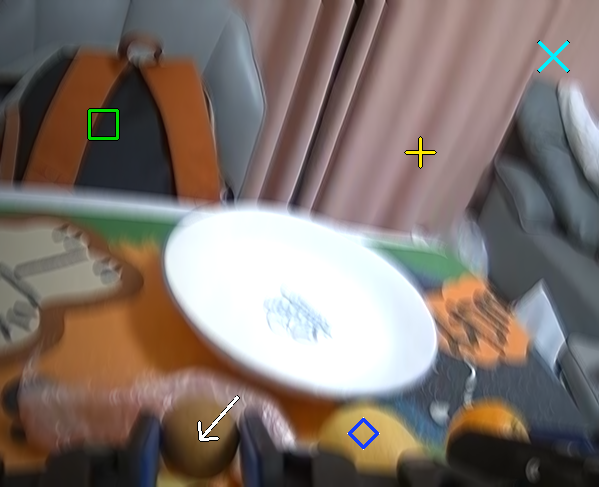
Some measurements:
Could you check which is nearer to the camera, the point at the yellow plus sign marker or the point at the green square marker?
Looks like the point at the green square marker.

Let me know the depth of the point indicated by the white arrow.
The depth is 0.12 metres.

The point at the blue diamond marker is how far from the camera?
Depth: 0.25 metres.

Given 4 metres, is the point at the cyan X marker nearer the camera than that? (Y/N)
Y.

